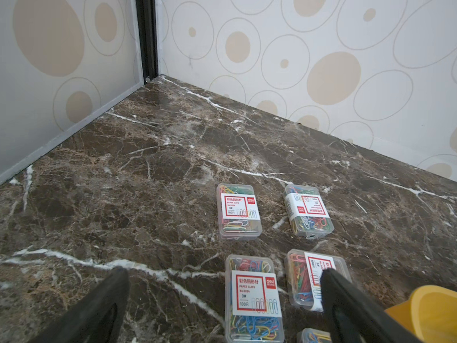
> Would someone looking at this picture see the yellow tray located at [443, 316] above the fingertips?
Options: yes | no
no
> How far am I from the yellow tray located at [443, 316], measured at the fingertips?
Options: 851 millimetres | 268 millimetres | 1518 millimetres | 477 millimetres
268 millimetres
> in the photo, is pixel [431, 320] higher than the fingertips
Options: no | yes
no
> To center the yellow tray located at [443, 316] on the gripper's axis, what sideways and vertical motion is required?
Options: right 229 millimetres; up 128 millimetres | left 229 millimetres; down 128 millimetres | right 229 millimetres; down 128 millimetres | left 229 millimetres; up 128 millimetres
right 229 millimetres; down 128 millimetres
